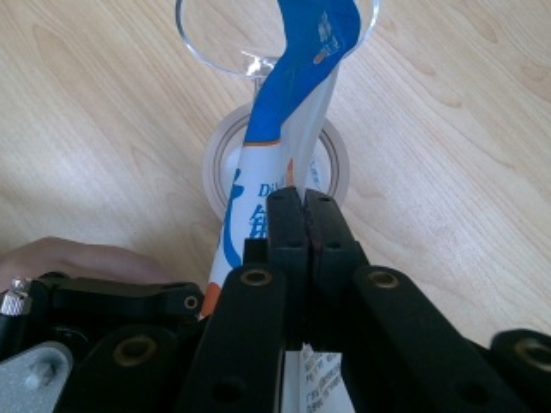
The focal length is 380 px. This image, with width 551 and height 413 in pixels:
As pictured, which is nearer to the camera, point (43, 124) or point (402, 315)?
point (402, 315)

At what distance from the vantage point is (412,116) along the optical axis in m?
0.30

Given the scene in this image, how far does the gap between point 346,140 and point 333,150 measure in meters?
0.10

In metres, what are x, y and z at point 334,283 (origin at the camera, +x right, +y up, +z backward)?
(0.013, -0.017, -0.083)

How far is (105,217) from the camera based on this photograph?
28.6 centimetres

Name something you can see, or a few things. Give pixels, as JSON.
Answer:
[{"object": "glass", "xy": [247, 52]}]

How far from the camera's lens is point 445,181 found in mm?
297

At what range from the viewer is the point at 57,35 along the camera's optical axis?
29.1 centimetres

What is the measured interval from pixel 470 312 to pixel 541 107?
17.3 cm

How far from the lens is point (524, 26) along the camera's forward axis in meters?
0.30

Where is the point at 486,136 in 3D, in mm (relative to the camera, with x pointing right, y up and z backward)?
(167, 55, -300)

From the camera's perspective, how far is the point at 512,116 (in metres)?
0.30

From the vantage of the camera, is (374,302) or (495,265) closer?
(374,302)

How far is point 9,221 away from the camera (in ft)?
0.93

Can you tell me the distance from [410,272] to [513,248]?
8.4 centimetres

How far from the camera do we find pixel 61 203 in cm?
28.6

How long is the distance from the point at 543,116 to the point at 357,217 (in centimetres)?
17.1
